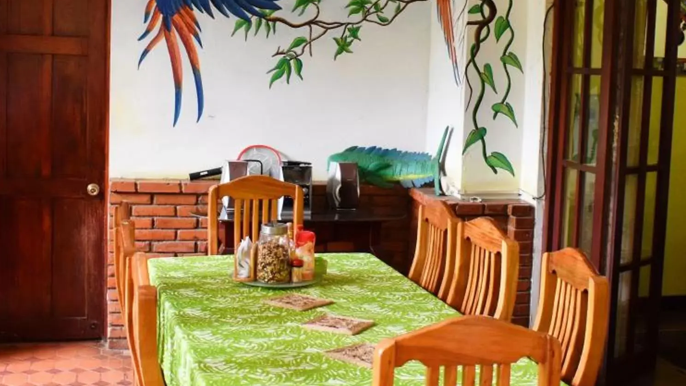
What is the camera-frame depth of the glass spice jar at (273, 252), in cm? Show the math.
Edge pixels: (274, 220), (272, 284)
Actual size parallel to the image plane ≈ 21.6 cm
Apparent size = √((274 - 272)² + (284 - 220)²) = 64 px
Focal length ≈ 980 px
Depth = focal length × actual size / apparent size = 980 × 21.6 / 64 = 330.8 cm
